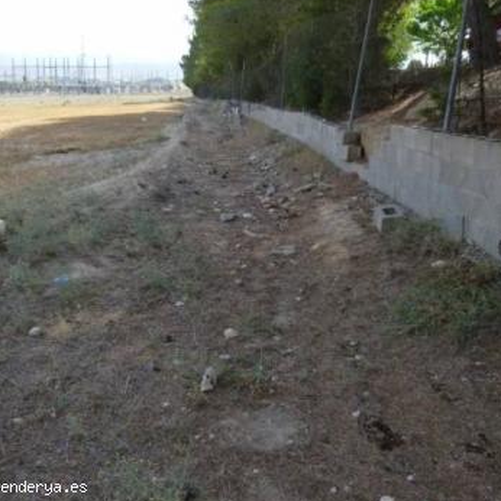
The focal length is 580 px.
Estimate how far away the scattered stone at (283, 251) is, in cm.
567.2
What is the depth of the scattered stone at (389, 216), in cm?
557.4
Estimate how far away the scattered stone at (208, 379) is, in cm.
325.0
